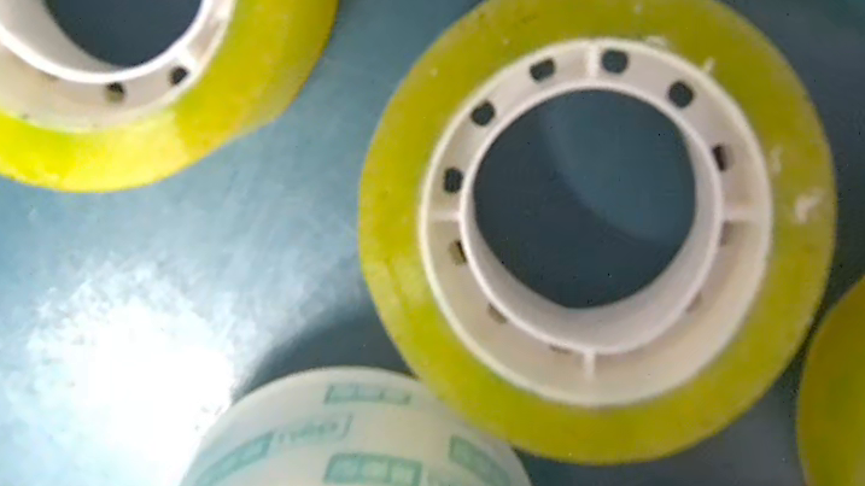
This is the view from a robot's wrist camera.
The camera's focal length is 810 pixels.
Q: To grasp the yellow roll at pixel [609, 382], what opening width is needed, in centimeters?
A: Around 4.7 cm across.
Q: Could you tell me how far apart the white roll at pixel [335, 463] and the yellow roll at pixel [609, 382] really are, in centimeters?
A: Estimated: 3.1 cm.
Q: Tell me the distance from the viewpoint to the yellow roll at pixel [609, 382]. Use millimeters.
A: Its depth is about 86 mm.
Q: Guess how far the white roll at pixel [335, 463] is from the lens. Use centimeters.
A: 8.8 cm, roughly.
